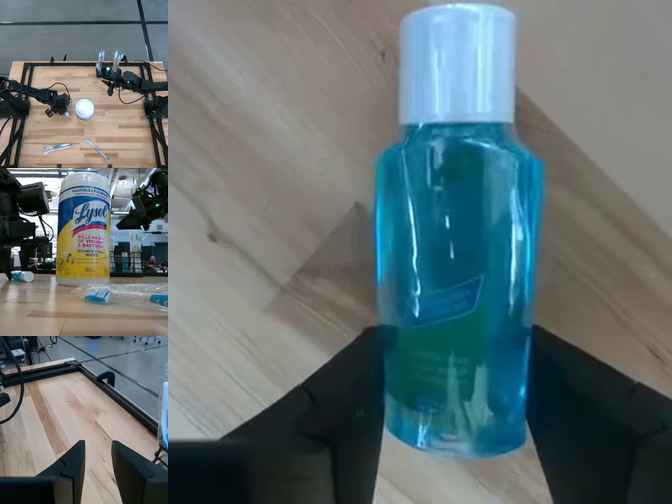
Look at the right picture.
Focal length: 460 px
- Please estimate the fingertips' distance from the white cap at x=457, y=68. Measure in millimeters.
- Approx. 60 mm
